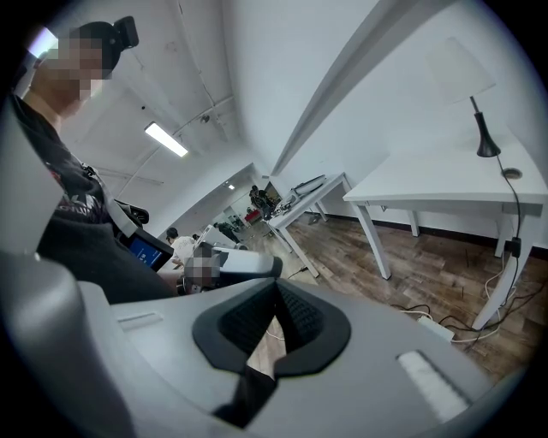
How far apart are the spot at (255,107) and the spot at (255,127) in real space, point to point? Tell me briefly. Estimated: 0.51 metres.
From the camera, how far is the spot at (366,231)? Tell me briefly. Looks like 0.68 metres.
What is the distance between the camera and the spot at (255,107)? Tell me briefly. Maybe 1.61 metres.
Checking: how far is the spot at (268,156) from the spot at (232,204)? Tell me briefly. roughly 2.35 metres
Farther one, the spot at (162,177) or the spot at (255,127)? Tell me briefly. My answer is the spot at (162,177).
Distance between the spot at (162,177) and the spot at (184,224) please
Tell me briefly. Close to 1.69 metres.
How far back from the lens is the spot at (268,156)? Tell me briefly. The spot at (268,156) sits about 2.62 metres away.
